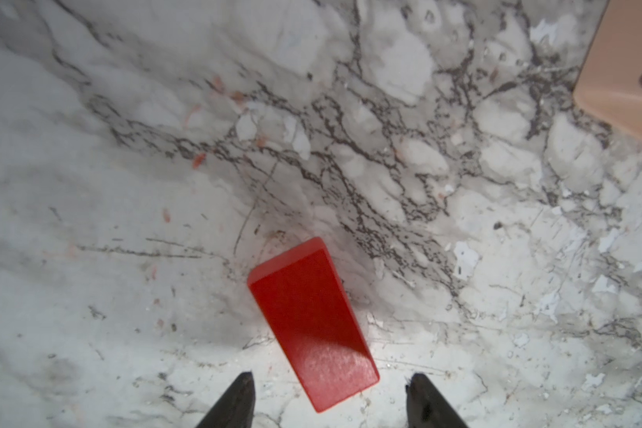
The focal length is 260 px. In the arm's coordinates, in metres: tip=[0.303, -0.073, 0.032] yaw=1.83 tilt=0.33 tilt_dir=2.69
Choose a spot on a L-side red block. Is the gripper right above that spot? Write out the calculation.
L-side red block: pixel (310, 320)
Going straight down, the gripper lands at: (326, 370)
Gap right in the image ~ -0.006 m
Gap up in the image ~ 0.020 m
Image right, in the arm's axes = (cos(yaw), sin(yaw)) = (cos(1.83), sin(1.83)) = (-0.256, 0.967)
Image up, in the arm's axes = (-sin(yaw), cos(yaw)) = (-0.967, -0.256)
Move = gap right * image right + gap up * image up = -0.006 * (-0.256, 0.967) + 0.020 * (-0.967, -0.256) = (-0.018, -0.011) m
Target = tip + move = (0.303, -0.073) + (-0.018, -0.011) = (0.285, -0.084) m
Distance to move = sqrt((-0.018)**2 + (-0.011)**2) = 0.021 m
Lined up (within 0.02 m)? 0.021 >= 0.02, so no
